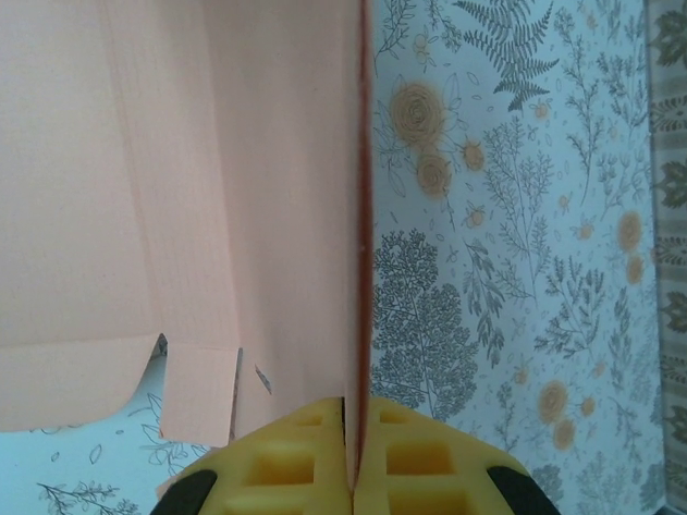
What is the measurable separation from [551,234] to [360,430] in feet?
1.110

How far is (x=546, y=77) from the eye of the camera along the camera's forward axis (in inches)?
13.28

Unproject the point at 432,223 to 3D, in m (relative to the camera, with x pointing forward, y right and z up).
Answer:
(0.302, 0.063, 0.024)

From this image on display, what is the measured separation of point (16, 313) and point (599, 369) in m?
0.461

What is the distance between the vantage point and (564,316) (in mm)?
377

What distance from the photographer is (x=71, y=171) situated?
0.175 m

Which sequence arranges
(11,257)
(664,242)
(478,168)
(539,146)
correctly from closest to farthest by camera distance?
(11,257)
(478,168)
(539,146)
(664,242)

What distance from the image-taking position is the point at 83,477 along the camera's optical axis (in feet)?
0.718

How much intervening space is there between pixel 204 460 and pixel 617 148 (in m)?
0.444

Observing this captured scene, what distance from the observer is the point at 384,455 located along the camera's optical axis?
0.225ft

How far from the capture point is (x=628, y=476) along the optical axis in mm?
454

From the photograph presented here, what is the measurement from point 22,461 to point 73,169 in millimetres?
147

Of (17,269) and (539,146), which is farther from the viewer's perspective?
(539,146)

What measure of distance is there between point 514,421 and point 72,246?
0.352 metres

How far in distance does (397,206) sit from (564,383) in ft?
0.809

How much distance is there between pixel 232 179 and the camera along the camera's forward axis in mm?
165

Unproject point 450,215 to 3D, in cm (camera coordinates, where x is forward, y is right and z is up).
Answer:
(30.8, 7.7, 3.1)

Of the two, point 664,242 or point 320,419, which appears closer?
point 320,419

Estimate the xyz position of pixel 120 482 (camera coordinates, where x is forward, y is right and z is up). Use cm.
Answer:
(22.7, -12.0, -12.2)

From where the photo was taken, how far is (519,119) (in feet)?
1.080

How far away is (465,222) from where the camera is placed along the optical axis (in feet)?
1.034

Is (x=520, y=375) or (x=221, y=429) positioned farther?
(x=520, y=375)

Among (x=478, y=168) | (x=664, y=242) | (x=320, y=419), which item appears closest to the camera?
(x=320, y=419)
